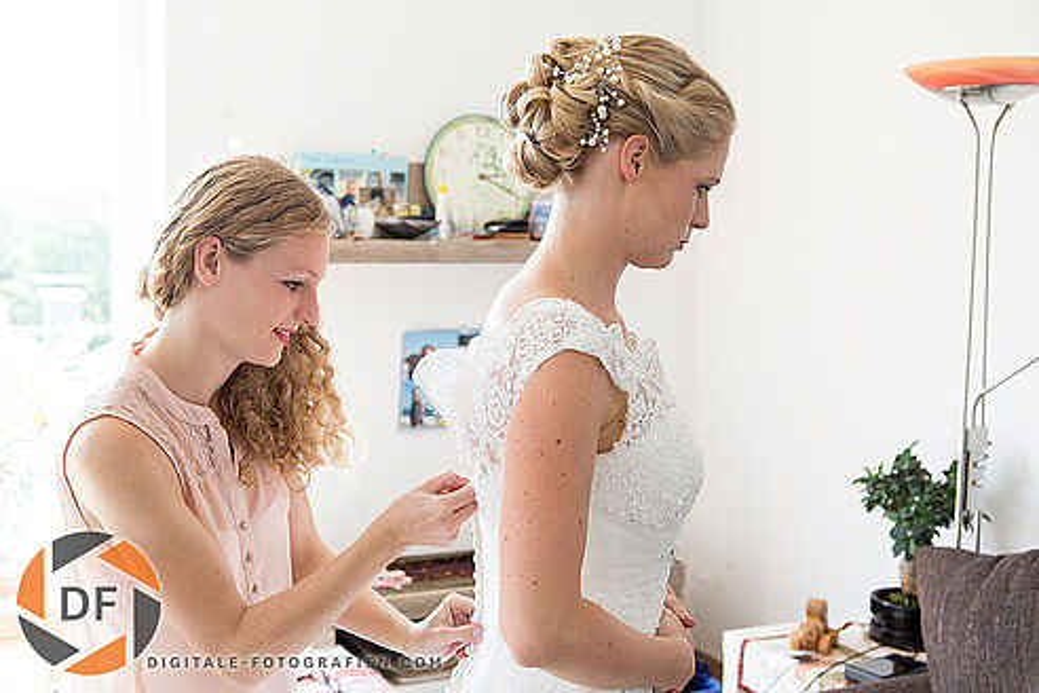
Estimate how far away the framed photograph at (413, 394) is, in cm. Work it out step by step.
Endpoints: (438, 329), (438, 427)
Physical size: about 30.3 cm
Apparent size = 427 - 329 = 98 px
Focal length: about 1240 px
Depth = focal length * physical size / apparent size = 1240 * 30.3 / 98 = 383.4 cm
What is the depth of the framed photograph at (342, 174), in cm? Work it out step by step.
Endpoints: (293, 168), (408, 172)
Physical size: about 33.7 cm
Apparent size = sqrt((408 - 293)^2 + (172 - 168)^2) = 115 px
Depth = focal length * physical size / apparent size = 1240 * 33.7 / 115 = 363.4 cm
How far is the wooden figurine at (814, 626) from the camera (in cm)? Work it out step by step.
Endpoints: (815, 597), (815, 654)
Physical size: about 14.4 cm
Apparent size = 654 - 597 = 57 px
Depth = focal length * physical size / apparent size = 1240 * 14.4 / 57 = 313.3 cm
